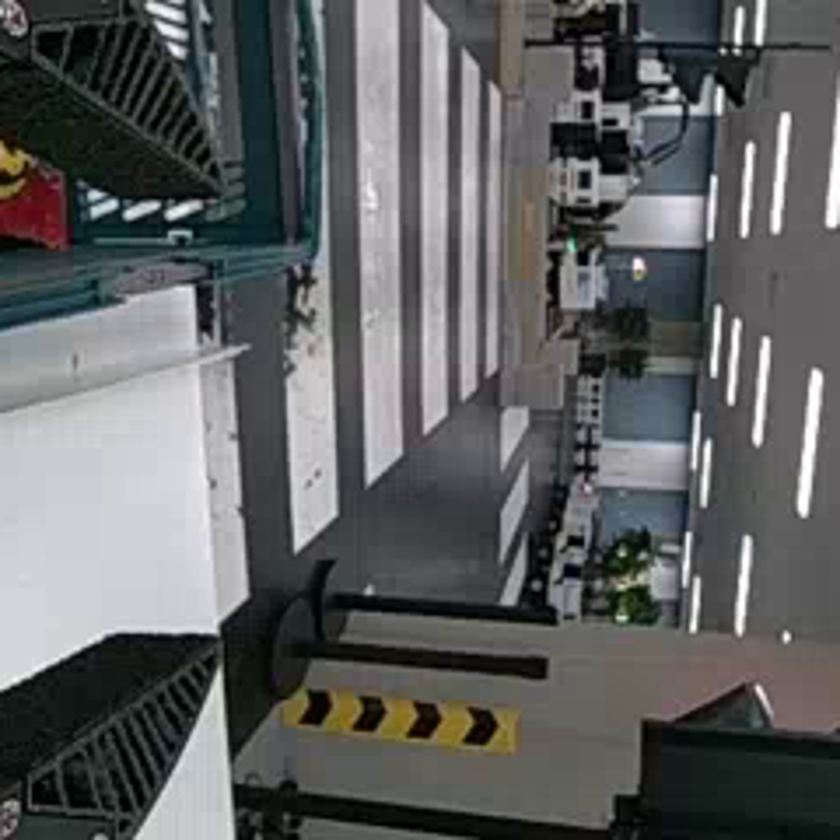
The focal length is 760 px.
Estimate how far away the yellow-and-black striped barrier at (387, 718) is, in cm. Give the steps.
True span ≈ 78.7 cm
Opposite edges: (285, 706), (517, 734)
Apparent span = √((517 - 285)² + (734 - 706)²) = 234 px
Depth = focal length × true span / apparent span = 760 × 78.7 / 234 = 255.6 cm
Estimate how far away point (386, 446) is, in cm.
353.9
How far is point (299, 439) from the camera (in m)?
2.576
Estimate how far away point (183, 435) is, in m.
0.594
